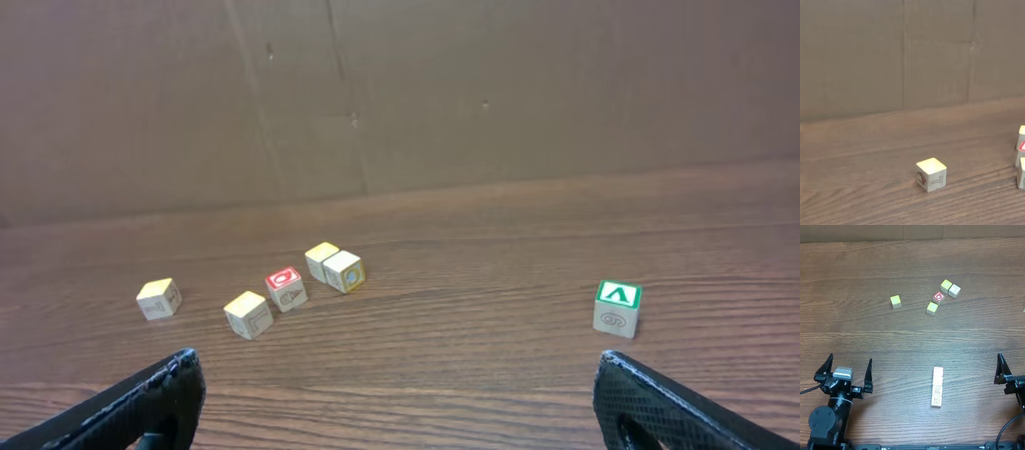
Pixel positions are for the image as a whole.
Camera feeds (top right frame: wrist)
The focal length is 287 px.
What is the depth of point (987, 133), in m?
0.51
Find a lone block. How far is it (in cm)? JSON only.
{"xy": [930, 175], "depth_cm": 36.7}
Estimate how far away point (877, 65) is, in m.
0.58
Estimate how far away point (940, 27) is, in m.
0.56
